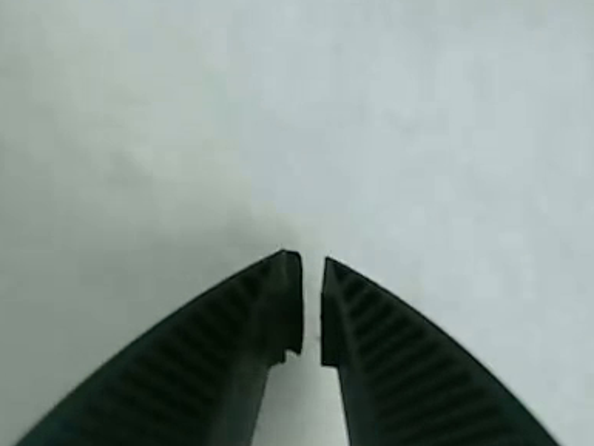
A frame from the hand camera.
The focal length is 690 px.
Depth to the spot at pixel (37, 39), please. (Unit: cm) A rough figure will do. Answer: 14
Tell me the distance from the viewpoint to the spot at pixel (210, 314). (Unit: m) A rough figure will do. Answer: 0.11
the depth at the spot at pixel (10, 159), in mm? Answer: 141
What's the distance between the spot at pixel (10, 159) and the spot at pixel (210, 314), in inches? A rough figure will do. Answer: 2
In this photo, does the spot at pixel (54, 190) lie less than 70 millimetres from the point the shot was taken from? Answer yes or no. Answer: no
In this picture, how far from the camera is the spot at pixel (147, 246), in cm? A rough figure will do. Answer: 14
